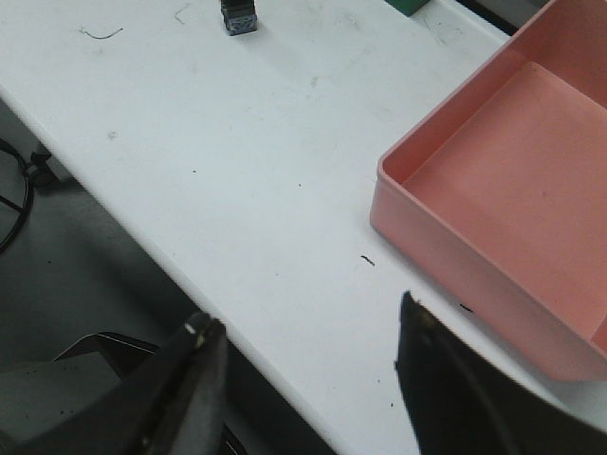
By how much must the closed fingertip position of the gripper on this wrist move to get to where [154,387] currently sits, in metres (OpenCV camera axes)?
(-0.027, -0.003, -0.038)

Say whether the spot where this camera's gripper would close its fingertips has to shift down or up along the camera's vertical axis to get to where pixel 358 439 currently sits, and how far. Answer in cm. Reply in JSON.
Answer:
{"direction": "down", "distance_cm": 14.6}

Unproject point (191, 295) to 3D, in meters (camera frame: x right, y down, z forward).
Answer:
(-0.098, 0.071, 0.419)

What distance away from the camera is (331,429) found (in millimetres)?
378

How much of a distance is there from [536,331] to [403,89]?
29.3 centimetres

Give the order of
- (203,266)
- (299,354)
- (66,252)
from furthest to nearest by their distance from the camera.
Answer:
(66,252) > (203,266) > (299,354)

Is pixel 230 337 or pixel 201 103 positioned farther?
pixel 201 103

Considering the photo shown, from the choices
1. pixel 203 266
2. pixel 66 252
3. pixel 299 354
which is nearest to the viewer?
pixel 299 354

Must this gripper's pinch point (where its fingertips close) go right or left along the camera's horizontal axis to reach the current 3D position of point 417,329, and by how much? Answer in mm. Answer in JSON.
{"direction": "right", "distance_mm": 22}

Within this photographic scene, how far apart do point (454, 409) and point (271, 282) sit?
35.2 centimetres

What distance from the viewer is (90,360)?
0.84m

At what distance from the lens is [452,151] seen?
49.1 centimetres

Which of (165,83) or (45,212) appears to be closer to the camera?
(165,83)

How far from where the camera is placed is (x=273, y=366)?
0.40 m

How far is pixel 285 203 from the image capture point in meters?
0.46

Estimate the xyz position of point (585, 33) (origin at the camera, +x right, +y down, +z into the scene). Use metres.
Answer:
(0.294, -0.188, 0.485)

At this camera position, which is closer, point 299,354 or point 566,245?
point 299,354

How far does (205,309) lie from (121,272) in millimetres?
827

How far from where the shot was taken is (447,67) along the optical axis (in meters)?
0.54

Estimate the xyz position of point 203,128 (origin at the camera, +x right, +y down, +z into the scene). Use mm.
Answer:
(-102, -92, 490)

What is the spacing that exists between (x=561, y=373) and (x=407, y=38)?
393 mm

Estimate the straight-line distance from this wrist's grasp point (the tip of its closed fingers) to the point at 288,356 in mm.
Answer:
295

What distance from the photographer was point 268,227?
44.8cm

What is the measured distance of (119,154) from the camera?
18.49 inches

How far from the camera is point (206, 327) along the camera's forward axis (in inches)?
3.96

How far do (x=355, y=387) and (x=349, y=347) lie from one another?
32mm

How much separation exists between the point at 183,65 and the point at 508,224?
38.2 centimetres
